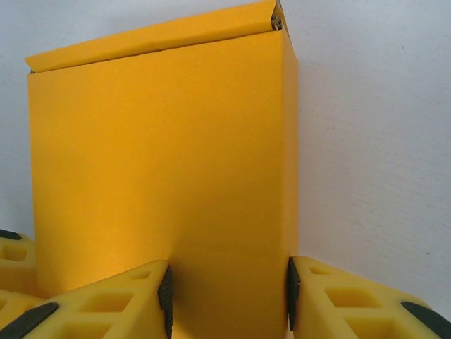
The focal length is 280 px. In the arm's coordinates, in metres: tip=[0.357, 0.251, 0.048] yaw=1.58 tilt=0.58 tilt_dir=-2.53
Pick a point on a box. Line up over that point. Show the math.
Box: at (163, 156)
Where the gripper would land: (229, 274)
Error right in the picture ≈ -0.017 m
Error up in the picture ≈ 0.040 m
Picture right, in the arm's axes = (cos(yaw), sin(yaw)) = (cos(1.58), sin(1.58)) = (-0.009, 1.000)
Picture up, in the arm's axes = (-sin(yaw), cos(yaw)) = (-1.000, -0.009)
Move = error right * picture right + error up * picture up = -0.017 * (-0.009, 1.000) + 0.040 * (-1.000, -0.009) = (-0.040, -0.017) m
New position = tip + move = (0.357, 0.251) + (-0.040, -0.017) = (0.317, 0.234) m
Distance to move = sqrt((-0.040)^2 + (-0.017)^2) = 0.043 m
Already lined up (within 0.02 m)? 0.043 >= 0.02, so no
